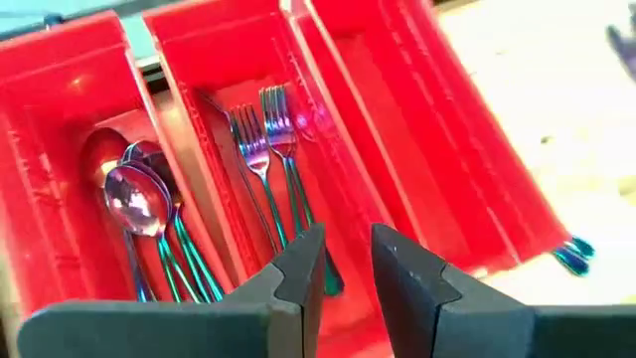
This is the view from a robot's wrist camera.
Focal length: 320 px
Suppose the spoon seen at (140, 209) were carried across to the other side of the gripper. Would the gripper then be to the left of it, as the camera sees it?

yes

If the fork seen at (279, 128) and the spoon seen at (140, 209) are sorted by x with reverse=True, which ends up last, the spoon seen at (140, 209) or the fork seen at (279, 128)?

the spoon

